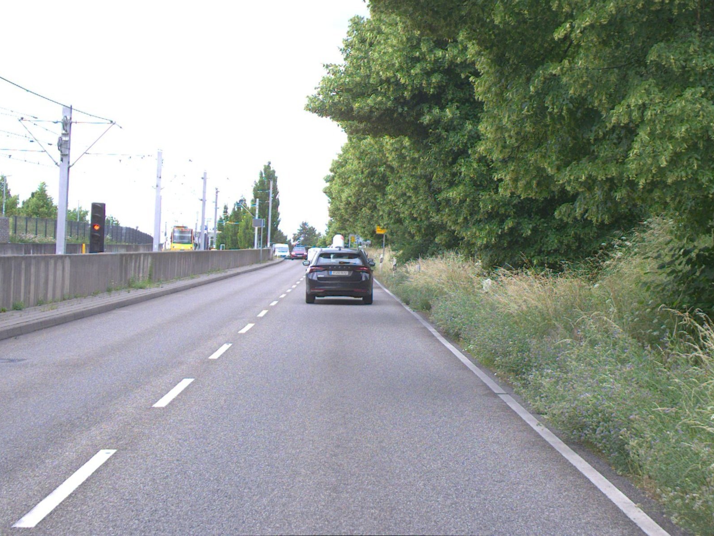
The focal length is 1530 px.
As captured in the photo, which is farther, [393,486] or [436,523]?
[393,486]

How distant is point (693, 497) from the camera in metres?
8.15

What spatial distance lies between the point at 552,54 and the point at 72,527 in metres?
11.3

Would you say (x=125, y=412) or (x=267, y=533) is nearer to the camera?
(x=267, y=533)

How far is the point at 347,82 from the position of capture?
3037 centimetres

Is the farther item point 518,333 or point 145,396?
point 518,333

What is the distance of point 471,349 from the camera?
23.4m

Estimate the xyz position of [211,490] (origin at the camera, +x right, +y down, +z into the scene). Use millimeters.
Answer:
(-906, 1377, 9520)

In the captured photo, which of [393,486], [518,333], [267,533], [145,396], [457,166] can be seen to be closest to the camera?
[267,533]

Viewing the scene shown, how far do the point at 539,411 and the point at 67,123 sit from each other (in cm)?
4524

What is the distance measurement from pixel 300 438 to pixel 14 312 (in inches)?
643

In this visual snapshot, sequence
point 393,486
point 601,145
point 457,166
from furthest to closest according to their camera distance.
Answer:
point 457,166 > point 601,145 > point 393,486

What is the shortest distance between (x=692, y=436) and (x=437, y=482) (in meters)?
1.86

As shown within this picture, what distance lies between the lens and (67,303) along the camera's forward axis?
1267 inches

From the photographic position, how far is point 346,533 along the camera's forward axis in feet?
26.9

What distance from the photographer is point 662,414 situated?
10.1m

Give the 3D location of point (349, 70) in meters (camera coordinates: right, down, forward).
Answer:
(-0.15, -3.94, 30.75)

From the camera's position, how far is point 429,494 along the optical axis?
9.55 meters

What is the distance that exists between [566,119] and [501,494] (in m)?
7.54

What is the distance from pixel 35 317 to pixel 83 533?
62.9 ft

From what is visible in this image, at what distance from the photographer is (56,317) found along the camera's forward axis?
1076 inches

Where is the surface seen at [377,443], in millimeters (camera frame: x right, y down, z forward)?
(160, 1356, 11934)

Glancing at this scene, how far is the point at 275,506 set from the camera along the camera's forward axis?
29.3 ft
